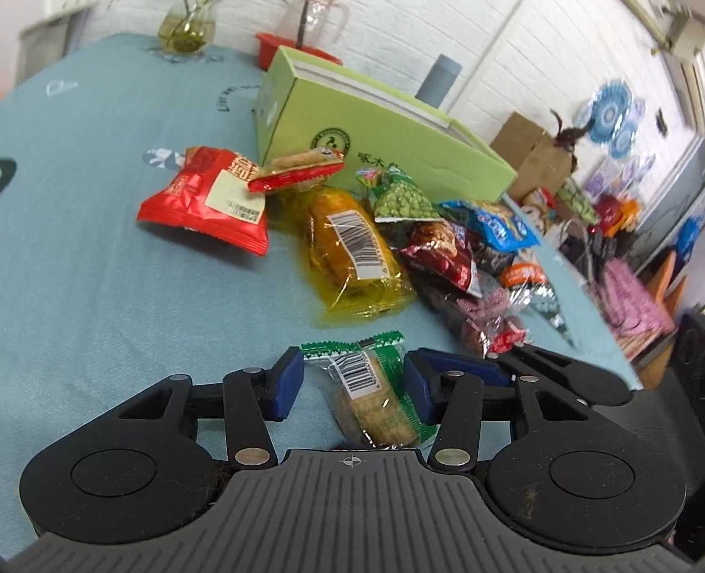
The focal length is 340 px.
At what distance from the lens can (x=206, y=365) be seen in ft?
0.486

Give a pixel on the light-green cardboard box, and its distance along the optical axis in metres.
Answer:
(385, 143), 0.289 metres

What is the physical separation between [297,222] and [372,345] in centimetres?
11.9

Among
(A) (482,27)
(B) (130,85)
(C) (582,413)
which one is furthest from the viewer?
(A) (482,27)

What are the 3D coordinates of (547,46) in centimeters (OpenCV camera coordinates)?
(59.0, -72.2, 70.9)

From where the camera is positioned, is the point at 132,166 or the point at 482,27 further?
the point at 482,27

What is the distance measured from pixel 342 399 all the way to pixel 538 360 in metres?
0.113

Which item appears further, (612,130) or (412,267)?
(612,130)

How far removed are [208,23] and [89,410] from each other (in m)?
0.640

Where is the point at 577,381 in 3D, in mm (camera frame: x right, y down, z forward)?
(122, 52, 150)

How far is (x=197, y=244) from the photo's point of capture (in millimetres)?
194

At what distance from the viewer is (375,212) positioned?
23.1cm

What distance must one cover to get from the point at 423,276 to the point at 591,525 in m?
0.221

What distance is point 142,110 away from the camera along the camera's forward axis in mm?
268

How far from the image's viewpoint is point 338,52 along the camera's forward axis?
2.153ft

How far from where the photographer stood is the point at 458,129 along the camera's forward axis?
0.444m

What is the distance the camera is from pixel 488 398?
9.3 cm

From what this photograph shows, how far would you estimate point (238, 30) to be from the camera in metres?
0.549
